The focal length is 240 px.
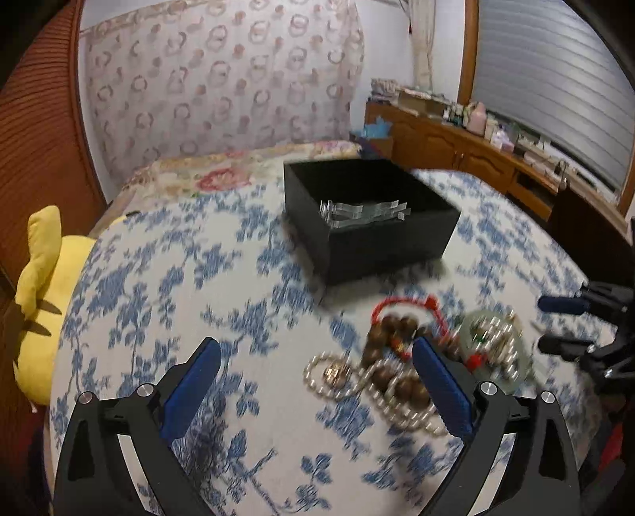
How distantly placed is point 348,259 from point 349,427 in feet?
0.370

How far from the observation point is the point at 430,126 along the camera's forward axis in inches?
53.26

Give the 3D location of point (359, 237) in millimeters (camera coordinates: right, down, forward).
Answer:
(29, -22, 164)

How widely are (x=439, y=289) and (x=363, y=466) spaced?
0.509 ft

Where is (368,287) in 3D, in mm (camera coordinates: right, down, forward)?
(42, 14, 195)

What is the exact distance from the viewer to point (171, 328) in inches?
6.22

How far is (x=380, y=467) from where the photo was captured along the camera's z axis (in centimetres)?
10.0

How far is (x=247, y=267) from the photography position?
0.677ft

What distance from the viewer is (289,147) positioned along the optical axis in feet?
4.208

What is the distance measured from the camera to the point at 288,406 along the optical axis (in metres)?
0.127

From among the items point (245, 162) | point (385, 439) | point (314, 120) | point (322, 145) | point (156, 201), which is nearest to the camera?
point (385, 439)

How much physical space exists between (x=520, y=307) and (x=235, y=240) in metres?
0.298

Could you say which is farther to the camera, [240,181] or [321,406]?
[240,181]

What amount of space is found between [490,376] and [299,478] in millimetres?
148

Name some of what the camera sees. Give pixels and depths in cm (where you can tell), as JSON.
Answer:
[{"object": "black open box", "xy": [368, 216]}, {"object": "yellow plush toy", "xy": [43, 293]}, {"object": "blue-flowered tablecloth", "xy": [166, 286], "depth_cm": 18.6}, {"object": "floral cover", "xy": [222, 174], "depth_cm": 102.1}]

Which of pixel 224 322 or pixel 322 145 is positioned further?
pixel 322 145

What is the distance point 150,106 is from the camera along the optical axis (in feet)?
4.009

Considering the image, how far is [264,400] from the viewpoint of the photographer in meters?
0.129
